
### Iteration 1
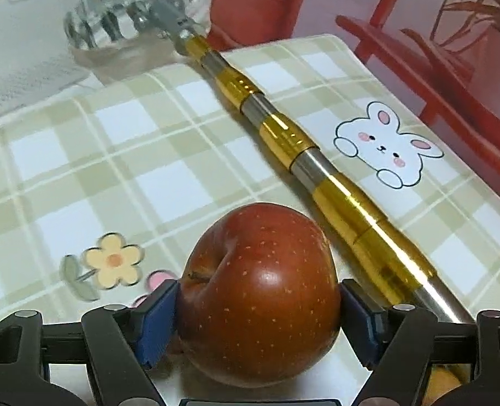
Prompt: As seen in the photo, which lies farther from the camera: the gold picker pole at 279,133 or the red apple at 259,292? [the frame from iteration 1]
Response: The gold picker pole

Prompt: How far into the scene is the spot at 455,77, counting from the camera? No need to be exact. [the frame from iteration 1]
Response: About 426 mm


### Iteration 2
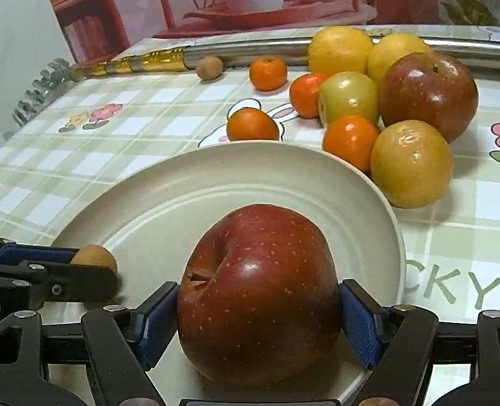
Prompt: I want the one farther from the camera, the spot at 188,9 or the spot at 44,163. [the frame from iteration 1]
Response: The spot at 188,9


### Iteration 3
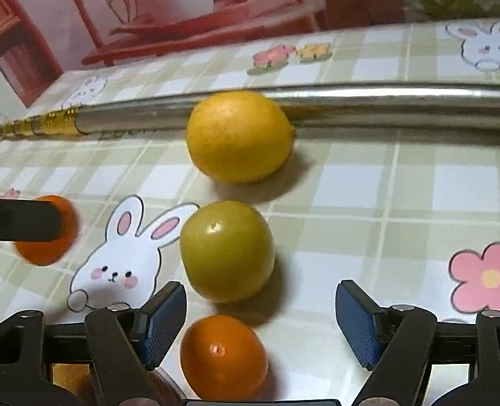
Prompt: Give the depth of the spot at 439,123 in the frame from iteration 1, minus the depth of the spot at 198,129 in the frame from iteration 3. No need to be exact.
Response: 235 mm

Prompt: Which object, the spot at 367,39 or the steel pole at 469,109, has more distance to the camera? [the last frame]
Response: The spot at 367,39

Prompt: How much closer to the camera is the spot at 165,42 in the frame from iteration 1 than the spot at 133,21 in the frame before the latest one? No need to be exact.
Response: 499 mm

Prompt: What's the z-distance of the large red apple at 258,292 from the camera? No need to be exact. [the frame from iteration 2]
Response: About 109 mm

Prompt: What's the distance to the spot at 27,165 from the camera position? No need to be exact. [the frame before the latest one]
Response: About 407 mm

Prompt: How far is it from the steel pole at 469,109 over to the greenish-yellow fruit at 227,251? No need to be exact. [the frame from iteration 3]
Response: About 154 mm

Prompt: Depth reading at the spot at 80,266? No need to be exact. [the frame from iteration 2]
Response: About 195 mm

